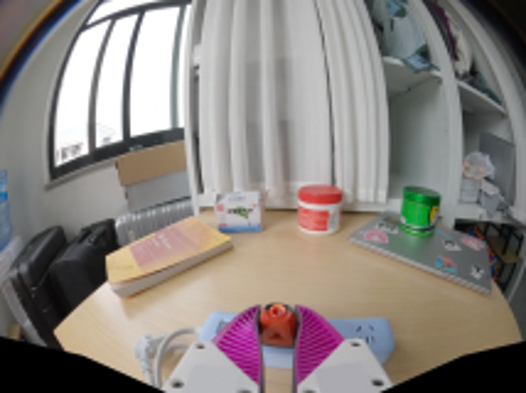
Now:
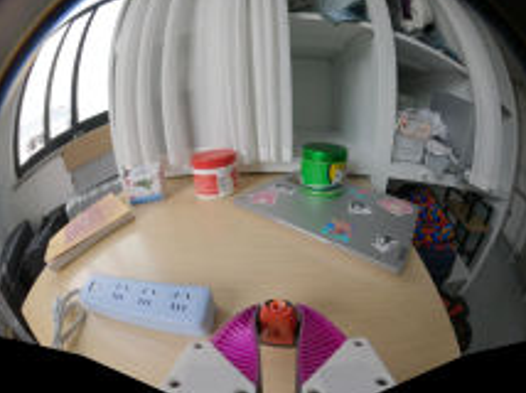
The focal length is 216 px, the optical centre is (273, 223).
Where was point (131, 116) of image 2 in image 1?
[222, 137]
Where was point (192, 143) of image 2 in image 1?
[288, 176]
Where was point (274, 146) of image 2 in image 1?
[373, 186]
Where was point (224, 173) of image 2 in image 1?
[336, 210]
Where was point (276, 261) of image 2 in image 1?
[410, 293]
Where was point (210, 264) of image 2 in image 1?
[353, 298]
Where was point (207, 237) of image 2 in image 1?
[336, 272]
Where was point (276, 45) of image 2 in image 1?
[376, 88]
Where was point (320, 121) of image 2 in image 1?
hidden
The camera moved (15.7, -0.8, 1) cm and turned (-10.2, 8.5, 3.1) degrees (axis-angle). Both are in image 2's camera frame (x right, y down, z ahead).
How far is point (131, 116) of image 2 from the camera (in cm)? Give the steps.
Same point in image 1: (222, 137)
Lens distortion: too large to triangulate
Estimated depth ≈ 40.5 cm
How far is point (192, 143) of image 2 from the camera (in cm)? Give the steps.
Same point in image 1: (288, 176)
Lens distortion: too large to triangulate
Estimated depth ≈ 50.4 cm
